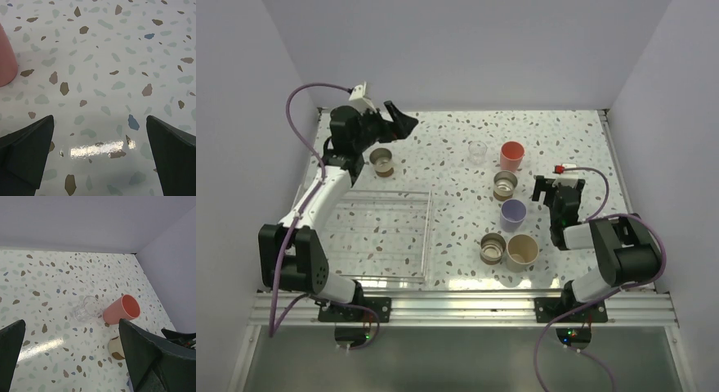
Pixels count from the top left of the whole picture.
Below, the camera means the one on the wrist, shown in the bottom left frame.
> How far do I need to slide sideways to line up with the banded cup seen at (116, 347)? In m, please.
Right: 0.111 metres
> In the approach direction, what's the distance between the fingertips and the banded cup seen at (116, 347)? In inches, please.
4.5 inches
